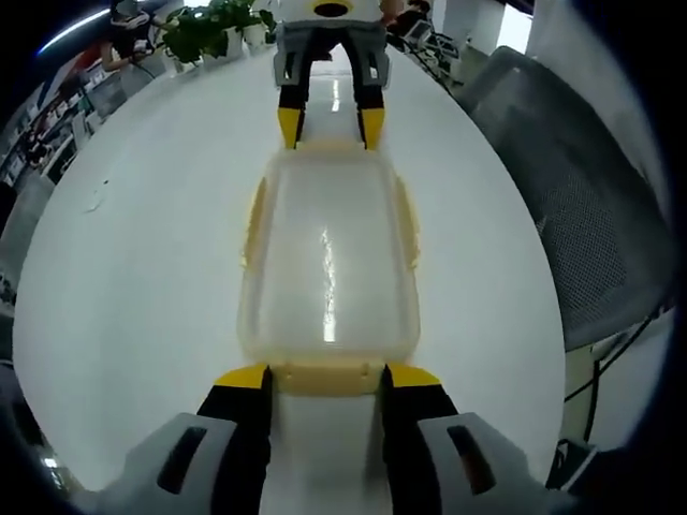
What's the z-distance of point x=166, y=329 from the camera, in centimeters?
12.8 centimeters
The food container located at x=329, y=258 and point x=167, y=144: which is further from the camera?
point x=167, y=144
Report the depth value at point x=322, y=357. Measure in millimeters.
113 millimeters
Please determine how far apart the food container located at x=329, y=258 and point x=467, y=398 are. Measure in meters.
0.133 meters
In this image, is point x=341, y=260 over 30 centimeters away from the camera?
no
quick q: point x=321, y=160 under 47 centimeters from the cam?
yes
